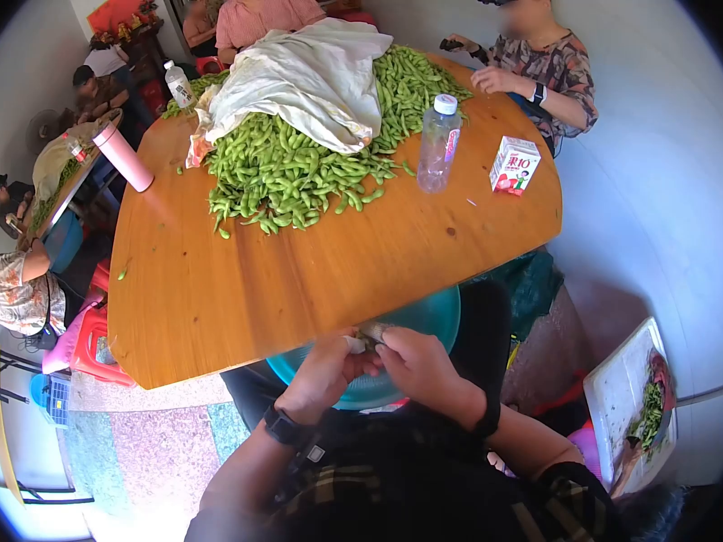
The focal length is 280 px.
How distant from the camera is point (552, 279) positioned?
44.89 inches

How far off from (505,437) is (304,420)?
24.8 cm

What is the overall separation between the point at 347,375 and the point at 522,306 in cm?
106.5

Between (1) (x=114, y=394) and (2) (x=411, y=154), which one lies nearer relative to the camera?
(2) (x=411, y=154)

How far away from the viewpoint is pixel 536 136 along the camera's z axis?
572mm

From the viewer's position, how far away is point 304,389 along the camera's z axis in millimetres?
295

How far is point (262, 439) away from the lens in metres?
0.277

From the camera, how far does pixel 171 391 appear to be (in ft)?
3.436

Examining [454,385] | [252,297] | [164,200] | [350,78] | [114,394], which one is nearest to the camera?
[454,385]

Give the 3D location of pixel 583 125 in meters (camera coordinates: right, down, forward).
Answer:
(0.678, -0.437, 0.550)

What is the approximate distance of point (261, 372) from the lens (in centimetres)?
48.2

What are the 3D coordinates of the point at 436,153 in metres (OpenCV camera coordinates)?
(0.119, -0.186, 0.400)

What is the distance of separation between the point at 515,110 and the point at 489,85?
11.5 cm

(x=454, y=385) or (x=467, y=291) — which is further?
(x=467, y=291)

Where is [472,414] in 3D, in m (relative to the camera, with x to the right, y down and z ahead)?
(0.133, 0.169, 0.279)

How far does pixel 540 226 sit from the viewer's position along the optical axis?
440 mm

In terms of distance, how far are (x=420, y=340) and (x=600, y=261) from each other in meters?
1.309

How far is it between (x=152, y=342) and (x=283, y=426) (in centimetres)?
30.4

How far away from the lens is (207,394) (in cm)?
103.2

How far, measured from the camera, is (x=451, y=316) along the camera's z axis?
53.7 centimetres

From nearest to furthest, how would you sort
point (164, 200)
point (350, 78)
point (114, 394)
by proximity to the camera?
point (350, 78) → point (164, 200) → point (114, 394)

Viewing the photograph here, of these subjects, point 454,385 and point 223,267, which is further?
point 223,267

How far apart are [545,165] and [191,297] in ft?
2.602
